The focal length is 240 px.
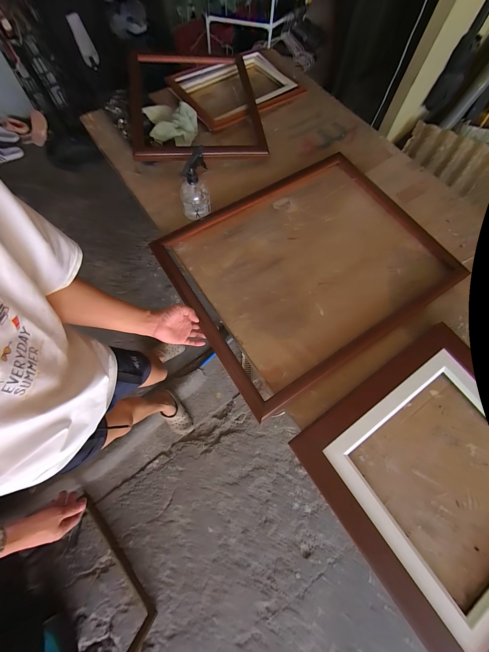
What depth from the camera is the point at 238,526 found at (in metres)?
1.115

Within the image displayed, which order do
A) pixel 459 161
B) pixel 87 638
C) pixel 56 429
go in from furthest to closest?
pixel 459 161 > pixel 87 638 > pixel 56 429

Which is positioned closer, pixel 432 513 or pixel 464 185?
pixel 432 513

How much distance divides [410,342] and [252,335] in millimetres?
408

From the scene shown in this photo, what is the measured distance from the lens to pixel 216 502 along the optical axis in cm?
114.3

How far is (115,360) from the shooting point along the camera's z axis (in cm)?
57.8

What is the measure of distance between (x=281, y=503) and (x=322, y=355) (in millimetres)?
946

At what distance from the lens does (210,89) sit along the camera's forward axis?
1008 millimetres

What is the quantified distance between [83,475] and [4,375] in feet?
4.125

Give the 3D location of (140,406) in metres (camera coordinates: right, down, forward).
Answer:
(-0.406, 0.315, 0.929)

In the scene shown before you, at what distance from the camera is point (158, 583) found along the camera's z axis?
1036 millimetres

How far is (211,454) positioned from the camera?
121.0cm

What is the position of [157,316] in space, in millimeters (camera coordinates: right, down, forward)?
(-198, -22, 539)

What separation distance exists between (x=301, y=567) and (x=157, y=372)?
1.094 metres

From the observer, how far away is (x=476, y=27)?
944mm

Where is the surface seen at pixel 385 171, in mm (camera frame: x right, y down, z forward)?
(501, -548, 844)

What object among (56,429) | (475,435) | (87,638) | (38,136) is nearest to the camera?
(56,429)

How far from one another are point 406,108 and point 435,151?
0.810ft

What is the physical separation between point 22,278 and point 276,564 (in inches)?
56.55

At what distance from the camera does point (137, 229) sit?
1.626 m

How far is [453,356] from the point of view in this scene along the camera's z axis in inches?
23.27

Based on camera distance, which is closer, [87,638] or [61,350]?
[61,350]

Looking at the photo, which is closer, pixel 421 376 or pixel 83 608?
pixel 421 376
